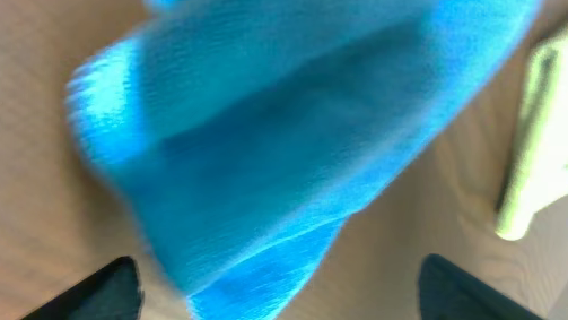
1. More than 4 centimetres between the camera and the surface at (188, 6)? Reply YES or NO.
YES.
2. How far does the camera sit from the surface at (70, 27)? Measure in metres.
0.098 metres.
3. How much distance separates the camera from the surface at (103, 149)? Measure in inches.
4.3 inches.
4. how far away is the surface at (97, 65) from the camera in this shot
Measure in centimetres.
10.3 centimetres.
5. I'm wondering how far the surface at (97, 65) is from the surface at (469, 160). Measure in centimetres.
24.8 centimetres.
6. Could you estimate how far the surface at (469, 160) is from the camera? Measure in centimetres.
26.4 centimetres.
